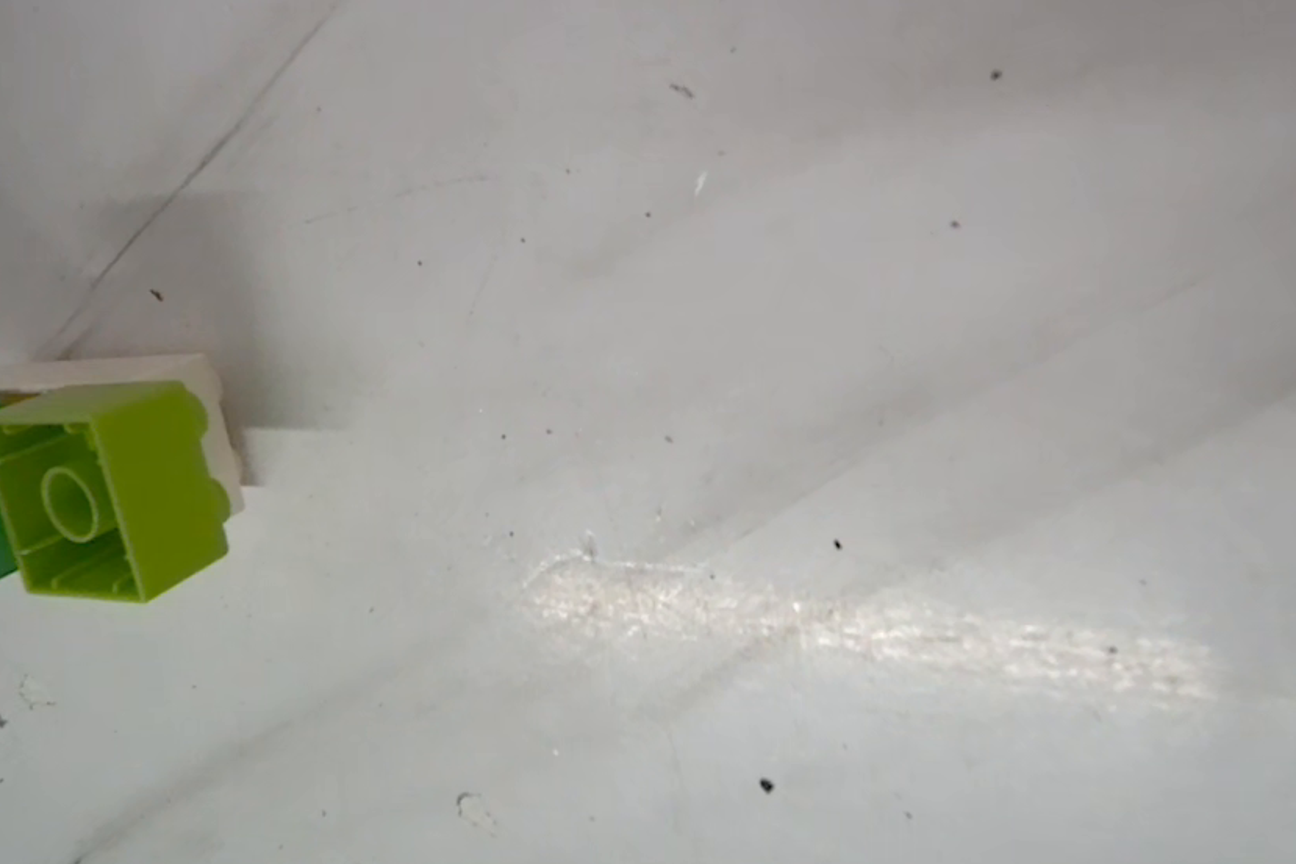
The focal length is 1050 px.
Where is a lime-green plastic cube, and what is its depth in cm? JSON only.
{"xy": [94, 453], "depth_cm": 17.7}
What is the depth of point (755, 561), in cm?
17.6
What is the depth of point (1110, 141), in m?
0.14
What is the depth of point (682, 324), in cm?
16.8
